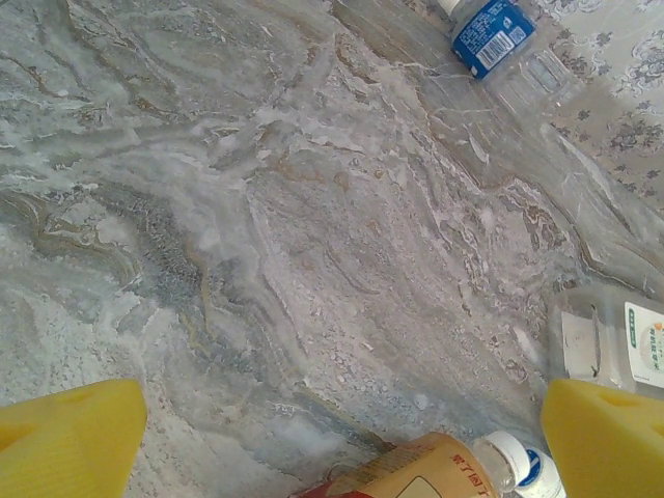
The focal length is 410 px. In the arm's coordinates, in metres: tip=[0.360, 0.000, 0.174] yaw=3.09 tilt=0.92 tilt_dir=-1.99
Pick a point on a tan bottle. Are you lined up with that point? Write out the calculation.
Tan bottle: at (415, 472)
Going straight down, the gripper lands at: (223, 409)
Gap right in the image ≈ 0.091 m
Gap up in the image ≈ -0.029 m
Image right, in the arm's axes = (cos(yaw), sin(yaw)) = (cos(3.09), sin(3.09)) = (-0.999, 0.052)
Image up, in the arm's axes = (-sin(yaw), cos(yaw)) = (-0.052, -0.999)
Move = gap right × image right + gap up × image up = 0.091 × (-0.999, 0.052) + (-0.029) × (-0.052, -0.999) = (-0.089, 0.034) m
New position = tip + move = (0.360, 0.000) + (-0.089, 0.034) = (0.271, 0.034) m
Length of the move = √((-0.089)² + 0.034²) = 0.095 m
Lined up (within 0.02 m)? 0.095 ≥ 0.02, so no
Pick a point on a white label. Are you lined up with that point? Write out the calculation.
White label: at (645, 344)
Going straight down, the gripper lands at: (223, 409)
Gap right in the image ≈ 0.307 m
Gap up in the image ≈ 0.049 m
Image right, in the arm's axes = (cos(yaw), sin(yaw)) = (cos(3.09), sin(3.09)) = (-0.999, 0.052)
Image up, in the arm's axes = (-sin(yaw), cos(yaw)) = (-0.052, -0.999)
Move = gap right × image right + gap up × image up = 0.307 × (-0.999, 0.052) + 0.049 × (-0.052, -0.999) = (-0.309, -0.033) m
New position = tip + move = (0.360, 0.000) + (-0.309, -0.033) = (0.051, -0.033) m
Length of the move = √((-0.309)² + (-0.033)²) = 0.311 m
Lined up (within 0.02 m)? 0.311 ≥ 0.02, so no
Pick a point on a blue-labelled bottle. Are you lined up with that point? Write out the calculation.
Blue-labelled bottle: at (493, 36)
Going straight down, the gripper lands at: (223, 409)
Gap right in the image ≈ 0.195 m
Gap up in the image ≈ 0.315 m
Image right, in the arm's axes = (cos(yaw), sin(yaw)) = (cos(3.09), sin(3.09)) = (-0.999, 0.052)
Image up, in the arm's axes = (-sin(yaw), cos(yaw)) = (-0.052, -0.999)
Move = gap right × image right + gap up × image up = 0.195 × (-0.999, 0.052) + 0.315 × (-0.052, -0.999) = (-0.211, -0.305) m
New position = tip + move = (0.360, 0.000) + (-0.211, -0.305) = (0.149, -0.305) m
Length of the move = √((-0.211)² + (-0.305)²) = 0.371 m
Lined up (within 0.02 m)? 0.371 ≥ 0.02, so no
